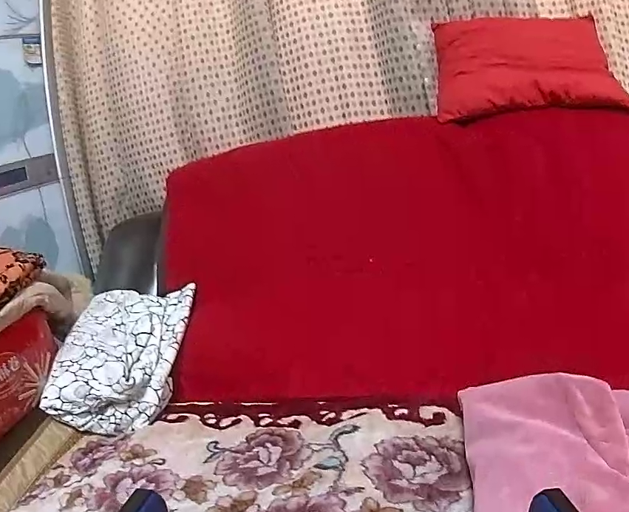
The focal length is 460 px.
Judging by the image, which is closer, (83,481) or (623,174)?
(83,481)

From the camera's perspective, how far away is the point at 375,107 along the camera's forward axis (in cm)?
108.8

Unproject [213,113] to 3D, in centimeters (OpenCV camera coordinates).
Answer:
(-27.4, -40.1, 119.0)

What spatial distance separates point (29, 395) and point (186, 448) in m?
0.371

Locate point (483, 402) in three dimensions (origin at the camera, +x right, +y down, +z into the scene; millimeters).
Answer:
(196, 162, 476)

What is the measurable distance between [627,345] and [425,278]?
14.28 inches

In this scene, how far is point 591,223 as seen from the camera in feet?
2.241

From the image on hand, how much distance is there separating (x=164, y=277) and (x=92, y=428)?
388mm

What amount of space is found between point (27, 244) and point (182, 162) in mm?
513

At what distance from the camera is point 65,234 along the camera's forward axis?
1.277 meters

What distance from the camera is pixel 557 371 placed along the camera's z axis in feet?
2.036

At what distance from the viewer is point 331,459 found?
51.7 cm

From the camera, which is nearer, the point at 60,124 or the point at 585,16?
the point at 585,16

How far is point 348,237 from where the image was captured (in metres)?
0.844

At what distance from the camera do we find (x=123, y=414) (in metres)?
0.734

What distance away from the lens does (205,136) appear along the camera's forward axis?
47.62 inches

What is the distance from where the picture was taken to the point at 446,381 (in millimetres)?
679

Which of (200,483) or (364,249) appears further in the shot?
(364,249)

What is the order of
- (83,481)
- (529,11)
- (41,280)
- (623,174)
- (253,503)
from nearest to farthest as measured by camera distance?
(253,503), (83,481), (623,174), (41,280), (529,11)

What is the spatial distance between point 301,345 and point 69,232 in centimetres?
94.0

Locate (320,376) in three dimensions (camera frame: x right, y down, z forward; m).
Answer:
(0.010, 0.204, 0.754)

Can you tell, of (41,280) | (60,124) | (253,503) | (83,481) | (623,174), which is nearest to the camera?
(253,503)

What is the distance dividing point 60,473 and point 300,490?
456 millimetres
